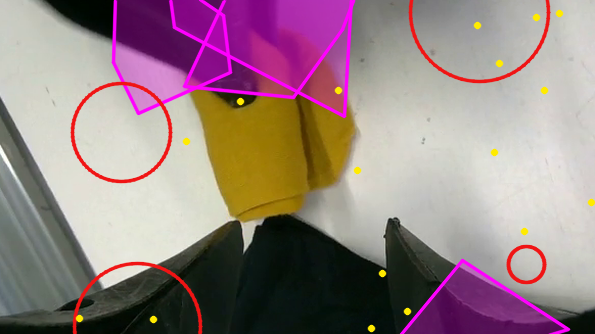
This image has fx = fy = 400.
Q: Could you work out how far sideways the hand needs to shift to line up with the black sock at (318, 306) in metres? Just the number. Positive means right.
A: 0.001
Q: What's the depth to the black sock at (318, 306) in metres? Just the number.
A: 0.213
